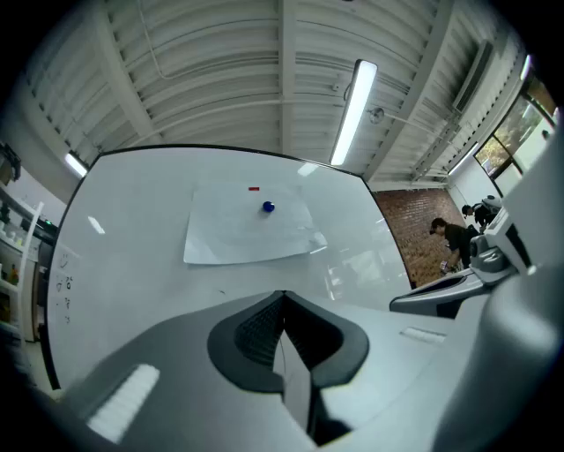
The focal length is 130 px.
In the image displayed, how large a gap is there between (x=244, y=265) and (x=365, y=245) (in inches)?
14.37

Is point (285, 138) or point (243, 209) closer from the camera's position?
point (243, 209)

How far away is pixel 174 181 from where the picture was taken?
27.8cm

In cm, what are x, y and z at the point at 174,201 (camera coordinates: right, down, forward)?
(-24.6, -5.5, 25.6)

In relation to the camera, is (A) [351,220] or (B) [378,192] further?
(B) [378,192]

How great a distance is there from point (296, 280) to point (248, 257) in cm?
11.0

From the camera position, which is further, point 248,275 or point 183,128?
point 183,128

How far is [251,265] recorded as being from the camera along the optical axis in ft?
0.828

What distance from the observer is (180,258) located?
0.694 ft

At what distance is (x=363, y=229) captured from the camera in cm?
41.9

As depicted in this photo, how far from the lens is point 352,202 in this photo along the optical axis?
0.469 meters

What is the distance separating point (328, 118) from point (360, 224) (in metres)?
1.660

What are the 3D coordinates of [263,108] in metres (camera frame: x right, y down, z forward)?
(-0.209, -1.307, 1.193)

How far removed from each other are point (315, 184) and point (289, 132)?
1.257m

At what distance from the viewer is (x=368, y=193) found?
562mm

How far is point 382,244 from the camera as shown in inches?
16.44

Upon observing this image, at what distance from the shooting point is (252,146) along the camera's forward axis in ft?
5.302

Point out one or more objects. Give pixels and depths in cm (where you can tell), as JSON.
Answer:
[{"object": "ribbed white roof", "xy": [211, 79]}, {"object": "long bright light", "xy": [352, 109], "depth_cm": 94.5}]
